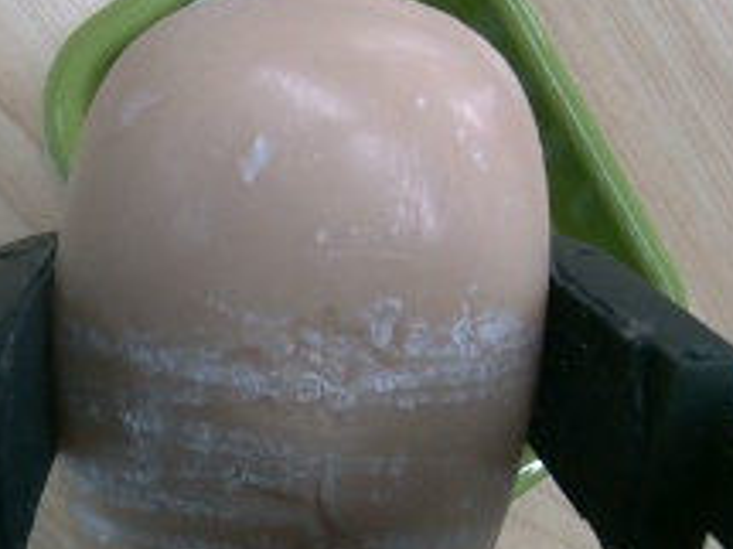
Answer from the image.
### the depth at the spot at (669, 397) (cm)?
Roughly 7.5 cm.

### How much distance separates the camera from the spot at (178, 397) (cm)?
I'd estimate 7.6 cm.

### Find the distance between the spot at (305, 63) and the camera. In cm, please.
The camera is 7.4 cm from the spot at (305, 63).

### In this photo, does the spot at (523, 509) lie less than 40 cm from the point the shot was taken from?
yes

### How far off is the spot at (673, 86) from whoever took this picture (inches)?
Close to 7.8 in.

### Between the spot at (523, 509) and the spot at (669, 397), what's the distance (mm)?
Close to 138 mm.

